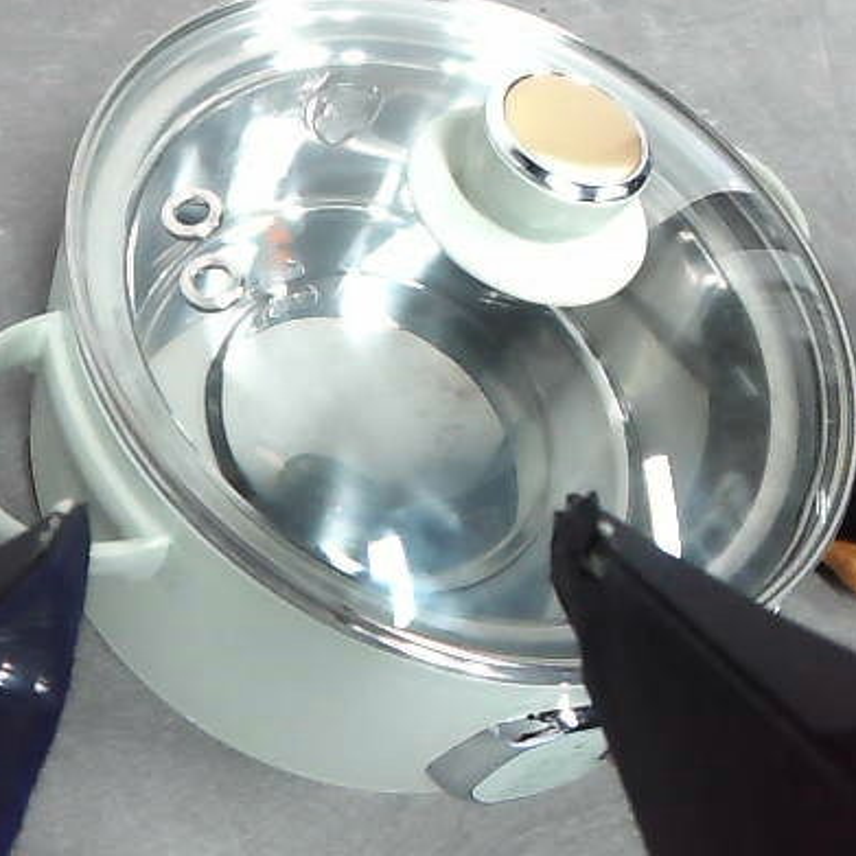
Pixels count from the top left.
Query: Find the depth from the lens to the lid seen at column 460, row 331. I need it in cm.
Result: about 41.7cm
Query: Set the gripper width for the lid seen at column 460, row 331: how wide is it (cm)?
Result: about 23.3cm
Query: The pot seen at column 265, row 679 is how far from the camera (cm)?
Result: about 26.1cm
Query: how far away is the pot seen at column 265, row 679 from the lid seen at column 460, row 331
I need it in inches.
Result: about 7.7in
